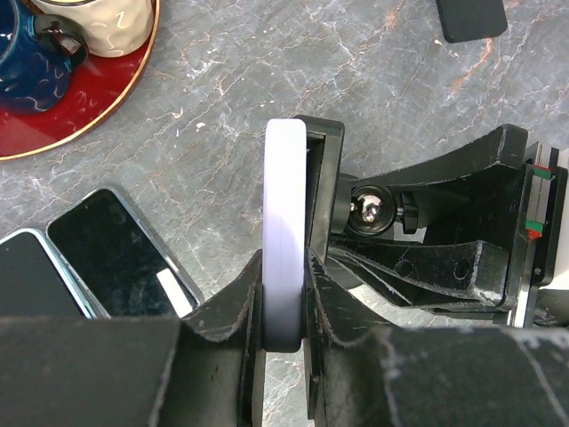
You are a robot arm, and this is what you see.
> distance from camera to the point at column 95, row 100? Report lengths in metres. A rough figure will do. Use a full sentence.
The distance between the lens and the point at column 95, row 100 is 0.33 metres.
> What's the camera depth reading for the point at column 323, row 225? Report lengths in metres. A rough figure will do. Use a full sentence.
The range from the camera to the point at column 323, row 225 is 0.15 metres.
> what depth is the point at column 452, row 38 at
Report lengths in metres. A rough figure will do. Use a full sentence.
The image puts the point at column 452, row 38 at a depth of 0.37 metres.
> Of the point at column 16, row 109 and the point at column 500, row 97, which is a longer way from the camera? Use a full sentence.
Checking the point at column 16, row 109 against the point at column 500, row 97, the farther from the camera turns out to be the point at column 500, row 97.
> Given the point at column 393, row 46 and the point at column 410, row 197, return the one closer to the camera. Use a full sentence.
Between the point at column 410, row 197 and the point at column 393, row 46, the nearer to the camera turns out to be the point at column 410, row 197.
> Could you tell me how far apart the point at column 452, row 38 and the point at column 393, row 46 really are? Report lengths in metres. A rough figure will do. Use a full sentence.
The distance separating the point at column 452, row 38 and the point at column 393, row 46 is roughly 0.06 metres.
